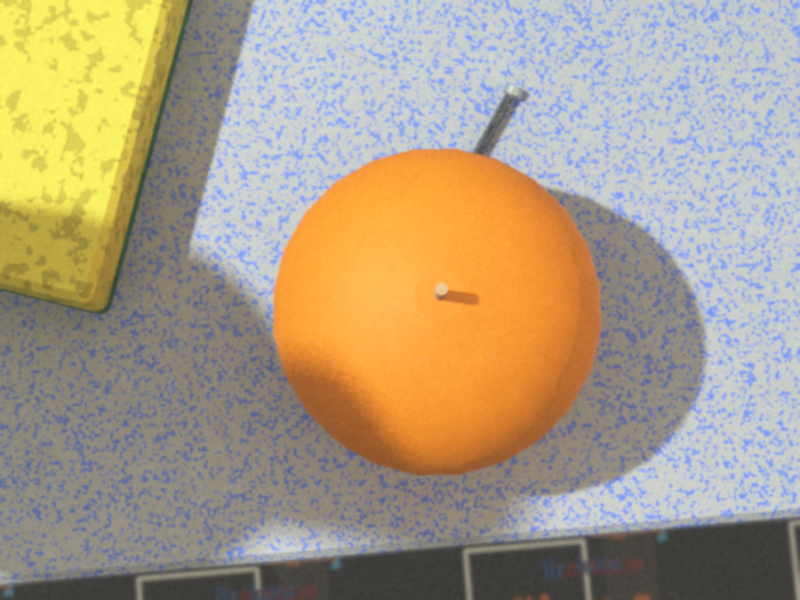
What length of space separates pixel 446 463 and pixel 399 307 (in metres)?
0.039

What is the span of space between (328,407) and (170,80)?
0.105 m

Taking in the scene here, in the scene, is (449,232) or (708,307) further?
(708,307)

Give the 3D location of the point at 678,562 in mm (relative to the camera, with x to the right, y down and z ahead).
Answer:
(196, 184, 1259)

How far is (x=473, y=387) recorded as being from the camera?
1.237 feet

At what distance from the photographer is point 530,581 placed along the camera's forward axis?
125.7cm

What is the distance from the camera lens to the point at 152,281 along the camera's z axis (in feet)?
1.456

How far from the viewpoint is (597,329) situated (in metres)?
0.399

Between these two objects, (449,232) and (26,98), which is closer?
(449,232)

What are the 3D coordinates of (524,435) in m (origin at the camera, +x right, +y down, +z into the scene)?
(0.027, 0.030, 0.391)

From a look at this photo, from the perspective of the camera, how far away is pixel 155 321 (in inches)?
17.43

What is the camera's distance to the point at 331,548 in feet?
1.433

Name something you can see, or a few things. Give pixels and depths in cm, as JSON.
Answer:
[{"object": "bolt", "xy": [497, 117], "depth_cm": 44.5}]

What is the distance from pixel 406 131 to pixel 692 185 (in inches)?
2.86

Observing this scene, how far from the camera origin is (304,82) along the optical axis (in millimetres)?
450

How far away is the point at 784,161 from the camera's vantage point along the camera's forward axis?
0.448m

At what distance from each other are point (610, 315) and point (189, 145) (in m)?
0.113

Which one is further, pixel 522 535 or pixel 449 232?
pixel 522 535
